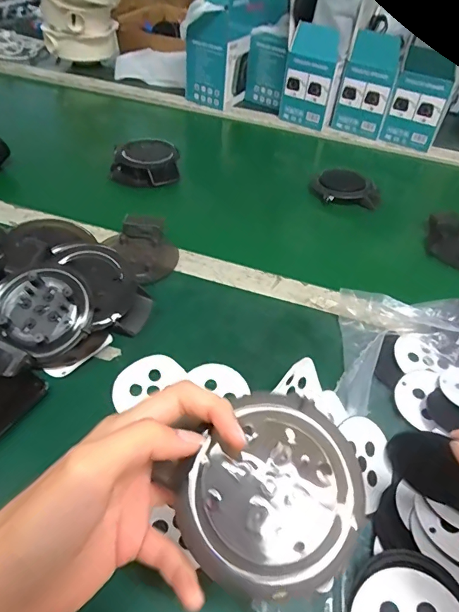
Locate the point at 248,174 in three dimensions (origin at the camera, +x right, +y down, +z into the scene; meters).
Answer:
(0.040, -0.271, 0.901)

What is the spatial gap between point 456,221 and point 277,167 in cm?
40.7

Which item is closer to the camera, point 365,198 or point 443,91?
point 365,198

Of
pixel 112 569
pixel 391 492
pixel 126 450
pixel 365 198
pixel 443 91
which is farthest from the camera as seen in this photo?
pixel 443 91

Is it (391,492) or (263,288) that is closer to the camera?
(391,492)

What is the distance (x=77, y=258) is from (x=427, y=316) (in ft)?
1.054

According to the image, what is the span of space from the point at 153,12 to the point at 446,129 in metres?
0.714

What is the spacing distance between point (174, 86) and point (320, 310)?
0.633 meters

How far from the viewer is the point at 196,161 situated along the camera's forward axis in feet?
2.963

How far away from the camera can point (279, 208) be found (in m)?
0.940

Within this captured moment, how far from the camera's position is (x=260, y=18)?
0.789m

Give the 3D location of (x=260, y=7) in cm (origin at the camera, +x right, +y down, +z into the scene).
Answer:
(5.4, -52.9, 77.3)

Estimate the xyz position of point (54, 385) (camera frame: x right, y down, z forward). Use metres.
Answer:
(-0.139, 0.064, 0.346)

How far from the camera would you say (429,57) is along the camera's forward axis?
0.649 metres

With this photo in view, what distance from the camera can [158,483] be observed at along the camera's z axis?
0.737 feet

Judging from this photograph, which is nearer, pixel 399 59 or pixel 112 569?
pixel 112 569

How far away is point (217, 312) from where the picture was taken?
43.9 centimetres

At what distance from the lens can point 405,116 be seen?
2.328 ft

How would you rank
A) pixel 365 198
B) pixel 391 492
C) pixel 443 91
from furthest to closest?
pixel 443 91 > pixel 365 198 > pixel 391 492

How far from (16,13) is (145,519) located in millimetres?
1339

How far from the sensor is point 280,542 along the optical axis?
20.1cm

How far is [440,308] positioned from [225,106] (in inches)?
22.67

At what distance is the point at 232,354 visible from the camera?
414 mm
